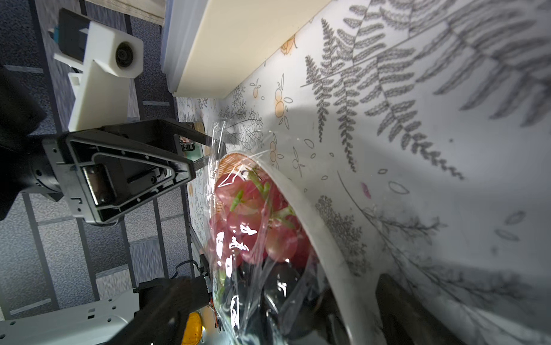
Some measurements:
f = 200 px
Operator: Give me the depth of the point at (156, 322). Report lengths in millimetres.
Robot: 72 millimetres.
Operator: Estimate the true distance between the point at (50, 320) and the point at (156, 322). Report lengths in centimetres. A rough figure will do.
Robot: 43 centimetres.
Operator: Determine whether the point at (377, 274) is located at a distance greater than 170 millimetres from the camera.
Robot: No.
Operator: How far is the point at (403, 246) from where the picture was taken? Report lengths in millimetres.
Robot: 87 millimetres.
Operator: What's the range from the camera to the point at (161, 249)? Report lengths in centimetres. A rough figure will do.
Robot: 72 centimetres.
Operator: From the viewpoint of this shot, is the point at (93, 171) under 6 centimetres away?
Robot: No.
